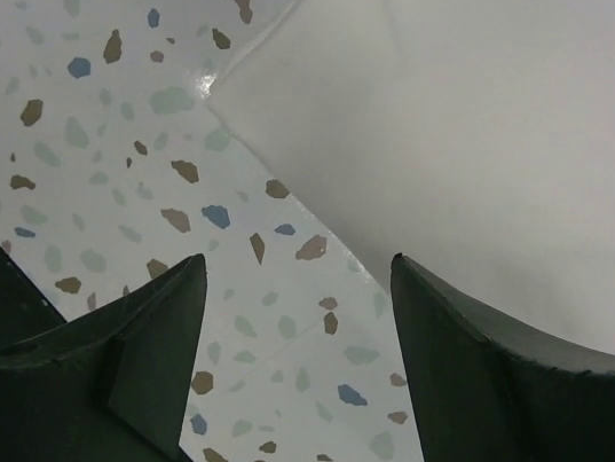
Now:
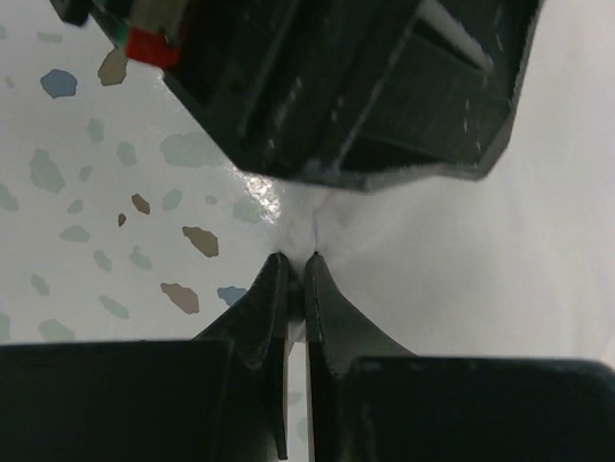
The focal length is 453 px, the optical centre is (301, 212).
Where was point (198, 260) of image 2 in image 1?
[185, 187]
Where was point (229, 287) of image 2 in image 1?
[210, 206]
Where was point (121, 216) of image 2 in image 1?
[128, 159]
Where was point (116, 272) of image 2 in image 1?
[129, 204]
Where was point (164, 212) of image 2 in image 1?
[157, 152]
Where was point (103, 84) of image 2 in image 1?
[107, 62]
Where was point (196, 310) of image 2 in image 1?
[188, 228]
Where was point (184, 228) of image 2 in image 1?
[172, 162]
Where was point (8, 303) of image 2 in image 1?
[58, 239]
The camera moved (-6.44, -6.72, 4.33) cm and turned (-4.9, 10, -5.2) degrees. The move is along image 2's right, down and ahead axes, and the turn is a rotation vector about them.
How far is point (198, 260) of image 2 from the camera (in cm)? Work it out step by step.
Match in image 1: (185, 187)
Lens distortion: small
With the camera's turn undone = (185, 187) rotated by (4.9, -10, 5.2) degrees = (99, 130)
Parallax in y = 130 - 260 = -130 px
Pixels from centre = 130 - 212 = -82 px
Depth = (focal length * move down - pixels from centre * move ahead) / parallax = (453 * (-6.72) - (-82) * 4.33) / (-130) = (-3044.16 - (-355.06)) / (-130) = -2689.1 / (-130) = 20.7 cm
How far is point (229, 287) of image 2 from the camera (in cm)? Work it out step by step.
Match in image 1: (210, 206)
Lens distortion: small
With the camera's turn undone = (210, 206) rotated by (4.9, -10, 5.2) degrees = (126, 153)
Parallax in y = 153 - 287 = -134 px
Pixels from centre = 153 - 212 = -59 px
Depth = (focal length * move down - pixels from centre * move ahead) / parallax = (453 * (-6.72) - (-59) * 4.33) / (-134) = (-3044.16 - (-255.47)) / (-134) = -2788.69 / (-134) = 20.8 cm
